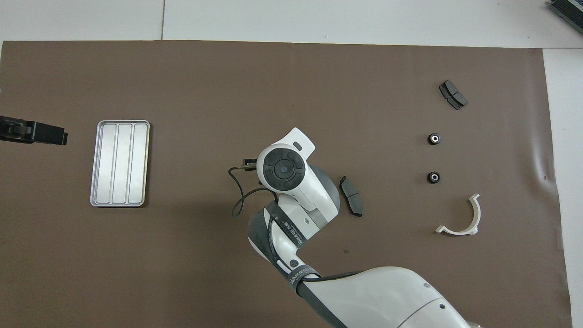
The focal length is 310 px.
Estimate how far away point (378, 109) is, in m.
0.902
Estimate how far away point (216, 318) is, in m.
0.822
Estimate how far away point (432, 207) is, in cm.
86.3
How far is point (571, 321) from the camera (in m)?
0.823
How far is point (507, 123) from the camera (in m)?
0.896
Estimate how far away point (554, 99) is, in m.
0.908
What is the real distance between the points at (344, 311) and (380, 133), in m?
0.582
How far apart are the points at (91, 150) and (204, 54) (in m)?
0.421
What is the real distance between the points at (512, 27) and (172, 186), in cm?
110.3
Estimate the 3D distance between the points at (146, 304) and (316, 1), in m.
0.990
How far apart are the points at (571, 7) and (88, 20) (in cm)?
142.9
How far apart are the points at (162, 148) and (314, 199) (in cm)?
54.3
